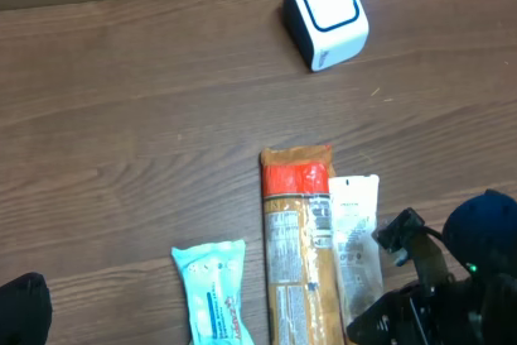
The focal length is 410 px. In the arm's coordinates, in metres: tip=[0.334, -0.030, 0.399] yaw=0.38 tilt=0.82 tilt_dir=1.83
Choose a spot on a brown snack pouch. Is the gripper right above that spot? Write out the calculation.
Brown snack pouch: pixel (296, 168)
Where the gripper would land: (213, 303)
Gap right in the picture ≈ 0.094 m
Gap up in the picture ≈ 0.157 m
Picture right, in the arm's axes = (cos(yaw), sin(yaw)) = (cos(0.38), sin(0.38)) = (0.929, 0.371)
Picture up, in the arm's axes = (-sin(yaw), cos(yaw)) = (-0.371, 0.929)
Move = gap right · picture right + gap up · picture up = 0.094 · (0.929, 0.371) + 0.157 · (-0.371, 0.929) = (0.029, 0.181) m
New position = tip + move = (0.334, -0.030) + (0.029, 0.181) = (0.363, 0.151) m
Length of the move = √(0.029² + 0.181²) = 0.183 m
Lined up (within 0.02 m)? 0.183 ≥ 0.02, so no
